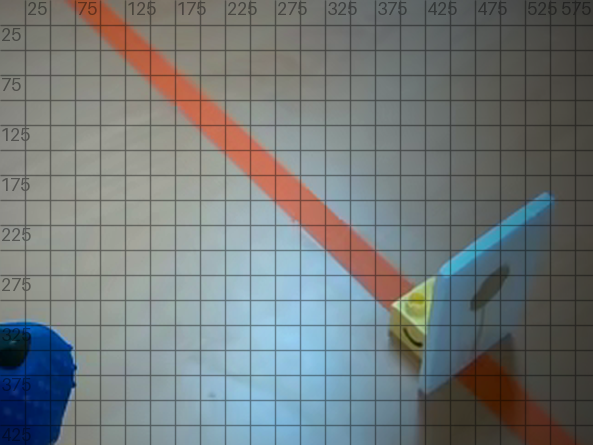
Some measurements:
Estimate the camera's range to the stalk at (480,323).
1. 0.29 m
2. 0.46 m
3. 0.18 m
1
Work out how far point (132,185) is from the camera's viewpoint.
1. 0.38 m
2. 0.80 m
1
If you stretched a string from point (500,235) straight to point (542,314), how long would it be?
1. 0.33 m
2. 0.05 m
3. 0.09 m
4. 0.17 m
3
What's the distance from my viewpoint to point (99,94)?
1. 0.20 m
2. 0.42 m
2
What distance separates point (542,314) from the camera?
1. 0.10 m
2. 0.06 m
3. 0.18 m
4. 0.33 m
4
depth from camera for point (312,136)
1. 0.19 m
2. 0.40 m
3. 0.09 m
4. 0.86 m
2
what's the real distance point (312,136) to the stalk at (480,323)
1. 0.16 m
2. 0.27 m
1
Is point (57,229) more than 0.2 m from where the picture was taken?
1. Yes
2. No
1
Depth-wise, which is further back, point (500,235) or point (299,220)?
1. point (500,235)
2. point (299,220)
2
